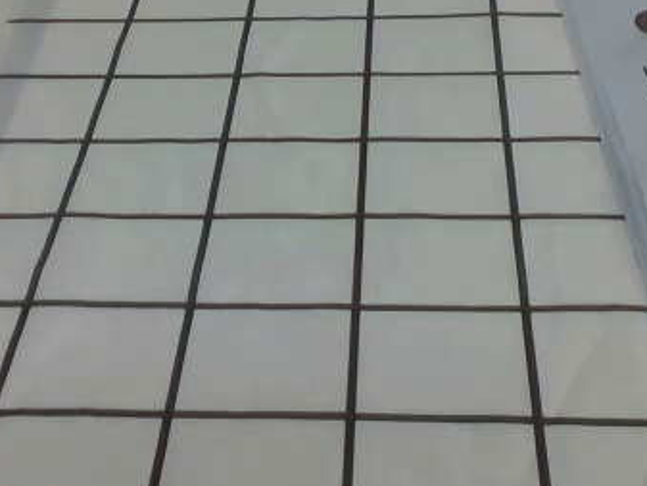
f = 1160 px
which is deeper the spot at pixel (413,333) or the spot at pixel (225,87)
the spot at pixel (225,87)
Quick one: depth of the spot at pixel (603,89), in centimetres? A rough figure will do.
about 40 centimeters
Measure how far the spot at pixel (225,87) and the spot at pixel (50,373) are from each other. (in centimetres) A rough figure will do.
about 14 centimeters
